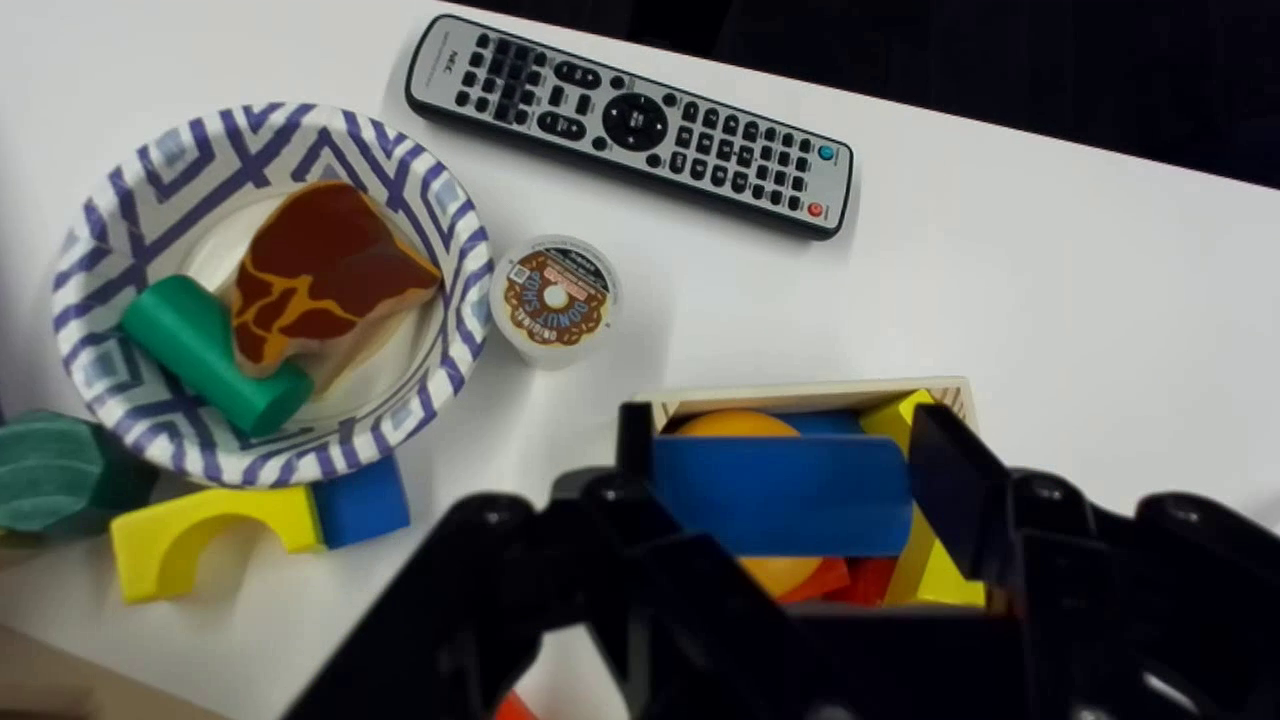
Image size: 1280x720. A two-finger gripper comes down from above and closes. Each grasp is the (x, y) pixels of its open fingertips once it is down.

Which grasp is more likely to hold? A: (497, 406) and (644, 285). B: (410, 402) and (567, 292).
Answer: A

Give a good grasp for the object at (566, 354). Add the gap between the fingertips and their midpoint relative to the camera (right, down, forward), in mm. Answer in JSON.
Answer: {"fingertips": [[492, 243], [621, 384]], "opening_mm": 82, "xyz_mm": [-38, -21, 311]}

